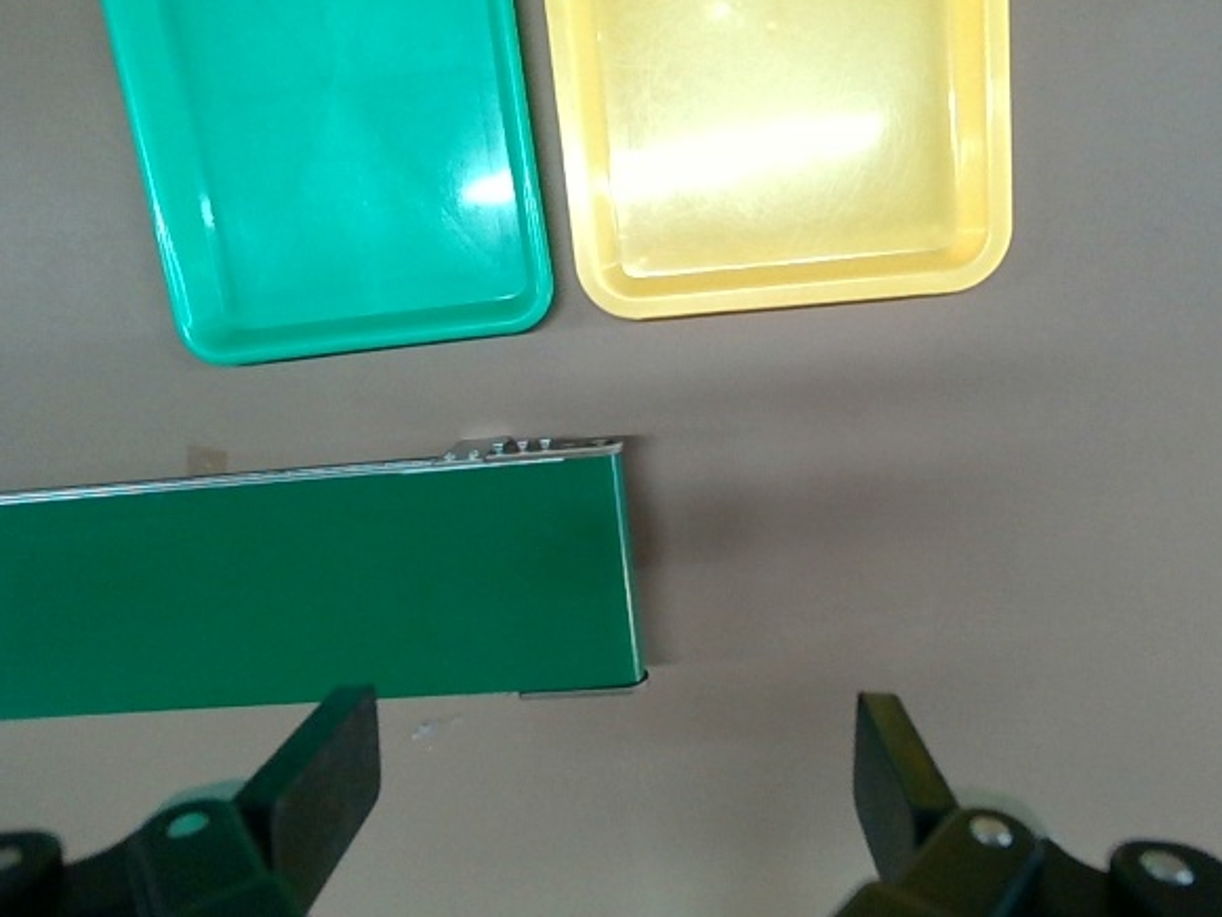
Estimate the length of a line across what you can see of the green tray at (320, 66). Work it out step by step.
True span ≈ 24.9 cm
Edge pixels: (135, 142), (523, 89)
Apparent span = √((523 − 135)² + (142 − 89)²) = 392 px
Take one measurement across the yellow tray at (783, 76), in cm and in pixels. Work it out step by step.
True span ≈ 26.4 cm
Edge pixels: (559, 113), (1007, 105)
Apparent span = √((1007 − 559)² + (113 − 105)²) = 448 px
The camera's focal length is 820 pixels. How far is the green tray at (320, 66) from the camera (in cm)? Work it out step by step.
Depth = focal length × true span ÷ apparent span = 820 × 24.9 ÷ 392 = 52.1 cm
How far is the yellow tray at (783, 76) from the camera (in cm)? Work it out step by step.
Depth = focal length × true span ÷ apparent span = 820 × 26.4 ÷ 448 = 48.3 cm
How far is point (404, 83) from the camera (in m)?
0.51
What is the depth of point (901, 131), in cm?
50.2
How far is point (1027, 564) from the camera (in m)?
0.55
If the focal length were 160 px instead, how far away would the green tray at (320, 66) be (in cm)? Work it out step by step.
Depth = focal length × true span ÷ apparent span = 160 × 24.9 ÷ 392 = 10.2 cm
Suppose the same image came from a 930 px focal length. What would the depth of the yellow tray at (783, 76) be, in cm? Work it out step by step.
Depth = focal length × true span ÷ apparent span = 930 × 26.4 ÷ 448 = 54.8 cm
